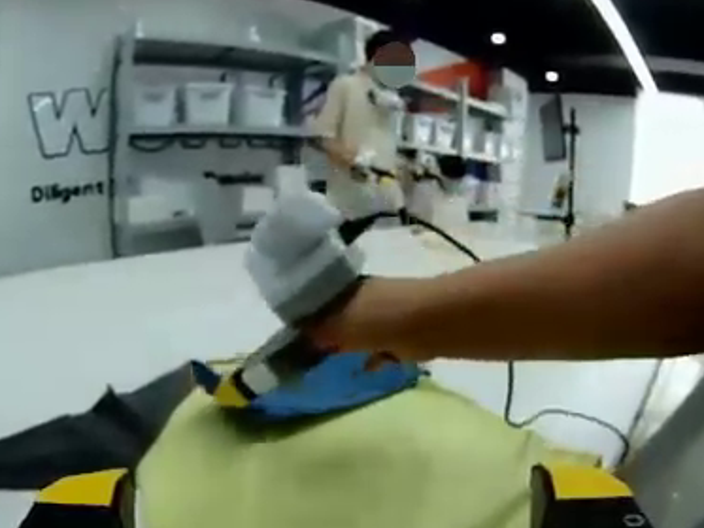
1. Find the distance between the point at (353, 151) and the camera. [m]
Somewhere near 1.692 m.
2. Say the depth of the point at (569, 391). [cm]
Approximately 45.0 cm.
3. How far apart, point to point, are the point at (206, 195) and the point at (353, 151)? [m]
Close to 0.832 m.
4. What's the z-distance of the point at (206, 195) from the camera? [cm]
Roughly 199.2 cm.
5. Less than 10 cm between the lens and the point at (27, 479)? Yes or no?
no
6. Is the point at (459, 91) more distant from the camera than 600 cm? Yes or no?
no
